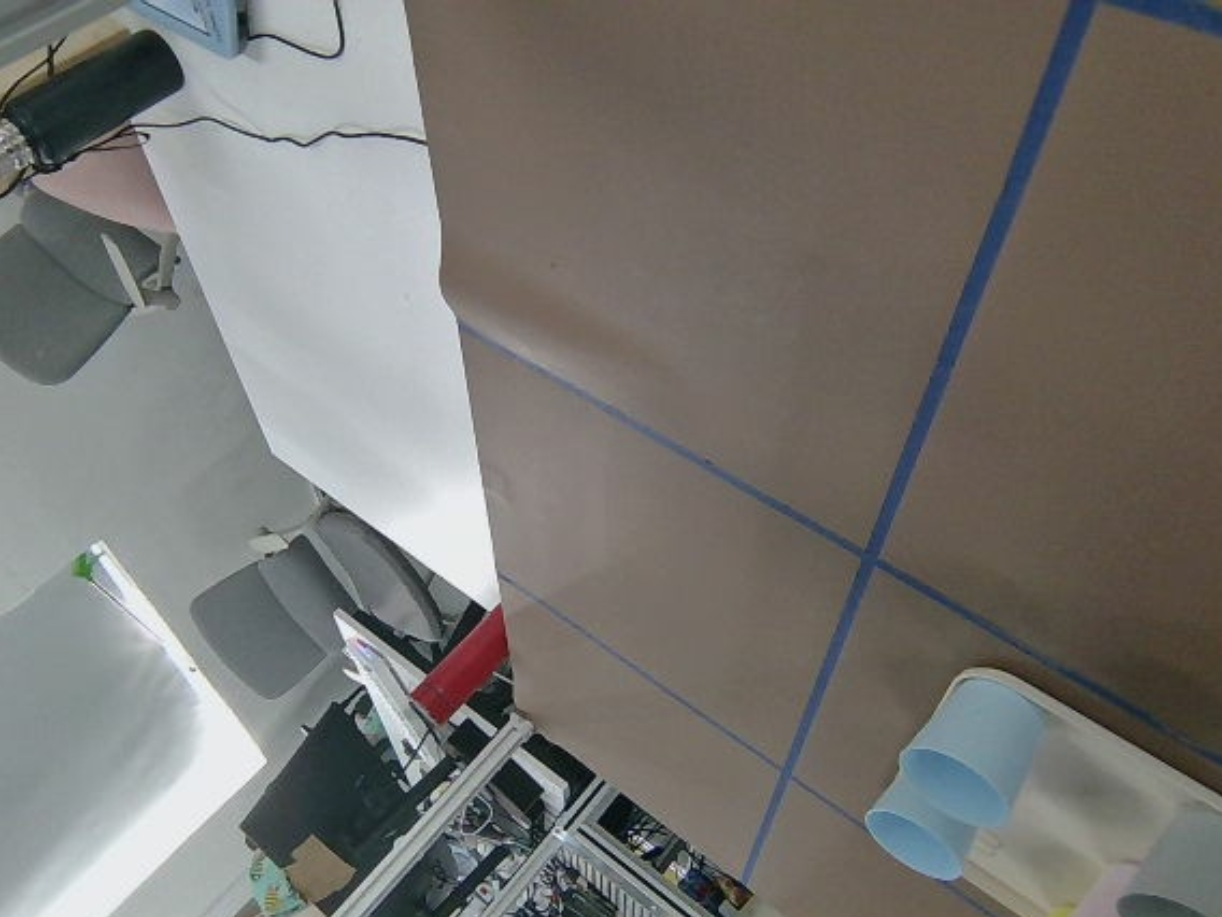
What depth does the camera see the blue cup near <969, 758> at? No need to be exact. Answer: about 642mm
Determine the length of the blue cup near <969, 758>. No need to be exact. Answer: about 96mm
